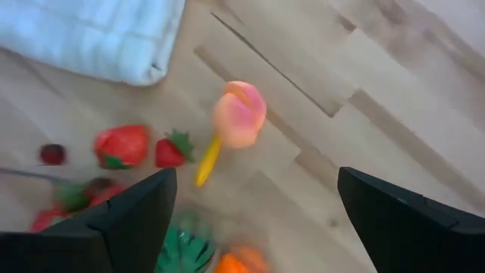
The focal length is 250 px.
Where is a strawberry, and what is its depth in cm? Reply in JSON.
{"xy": [174, 148], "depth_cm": 24.0}
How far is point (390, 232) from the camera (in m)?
0.077
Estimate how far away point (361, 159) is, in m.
0.250
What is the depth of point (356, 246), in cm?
24.9
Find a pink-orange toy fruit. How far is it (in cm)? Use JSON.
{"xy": [239, 109], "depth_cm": 21.9}
